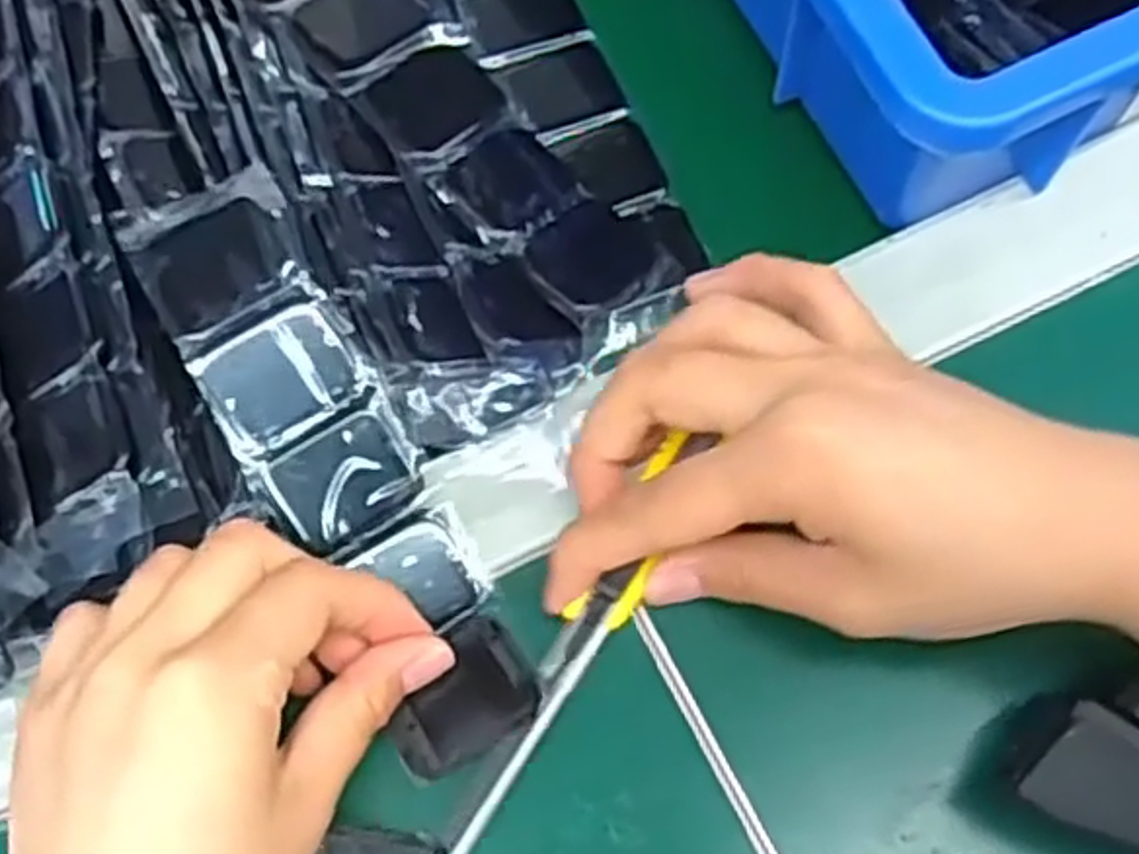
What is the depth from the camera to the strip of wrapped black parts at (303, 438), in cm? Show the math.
Edges: (184, 195), (484, 757)
Real size across the view ~ 17.3 cm
Apparent size = sqrt((484 - 184)**2 + (757 - 195)**2) = 637 px
Focal length ~ 1160 px
Depth = focal length * real size / apparent size = 1160 * 17.3 / 637 = 31.5 cm
